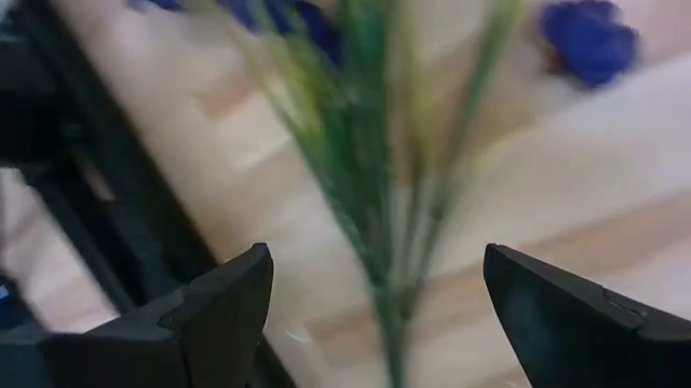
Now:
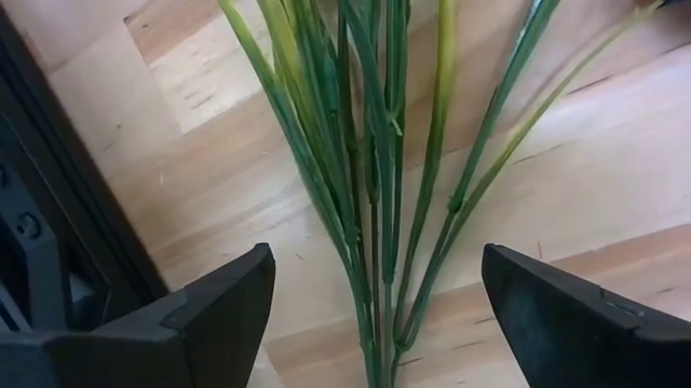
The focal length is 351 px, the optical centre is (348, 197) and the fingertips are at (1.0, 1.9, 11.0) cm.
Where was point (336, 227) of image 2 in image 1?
[352, 233]
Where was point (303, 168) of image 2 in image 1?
[327, 192]
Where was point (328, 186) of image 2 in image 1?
[344, 207]
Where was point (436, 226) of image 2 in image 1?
[425, 228]
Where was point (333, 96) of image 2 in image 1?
[343, 145]
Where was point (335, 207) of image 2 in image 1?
[350, 219]
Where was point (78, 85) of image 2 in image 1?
[163, 141]
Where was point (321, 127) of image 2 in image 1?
[335, 167]
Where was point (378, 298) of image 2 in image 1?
[386, 282]
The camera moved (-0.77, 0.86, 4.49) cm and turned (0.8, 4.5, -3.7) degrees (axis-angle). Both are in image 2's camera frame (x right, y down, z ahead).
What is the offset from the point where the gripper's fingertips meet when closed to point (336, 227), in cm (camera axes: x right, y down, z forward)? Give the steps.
Same point in image 1: (352, 233)
Lens distortion: small
Without the rotation = (352, 233) rotated by (-0.8, -4.5, 3.7) degrees = (322, 237)
Parallax in x = 322 - 336 = -14 px
Pixels from centre = 322 - 348 = -26 px
Depth = (focal length × move right - pixels from centre × move ahead) / parallax = (351 × (-0.77) - (-26) × 4.49) / (-14) = (-270.27 - (-116.74)) / (-14) = -153.53 / (-14) = 11.0 cm
Right of the camera = (x - centre x) × depth / focal length = (336 - 348) × 11.0 / 351 = -0.4 cm
Down from the camera = (y - centre y) × depth / focal length = (227 - 197) × 11.0 / 351 = 0.9 cm
Offset = (right, down, depth) - fingertips = (-0.4, 0.9, 11.0) - (1.0, 1.9, 11.0) = (-1.4, -1.0, 0.0) cm
Between the fingers? yes
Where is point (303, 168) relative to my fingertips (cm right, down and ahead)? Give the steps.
Same point in image 1: (327, 192)
Lens distortion: small
Without the rotation = (327, 192) rotated by (-0.8, -4.5, 3.7) degrees = (299, 195)
Parallax in y = 195 - 168 = 27 px
Pixels from centre = 195 - 197 = -2 px
Depth = (focal length × move down - pixels from centre × move ahead) / parallax = (351 × 0.86 - (-2) × 4.49) / 27 = (301.86 - (-8.98)) / 27 = 310.84 / 27 = 11.5 cm
Right of the camera = (x - centre x) × depth / focal length = (303 - 348) × 11.5 / 351 = -1.5 cm
Down from the camera = (y - centre y) × depth / focal length = (168 - 197) × 11.5 / 351 = -1.0 cm
Offset = (right, down, depth) - fingertips = (-1.5, -1.0, 11.5) - (1.0, 1.9, 11.0) = (-2.5, -2.9, 0.5) cm
Between the fingers? no
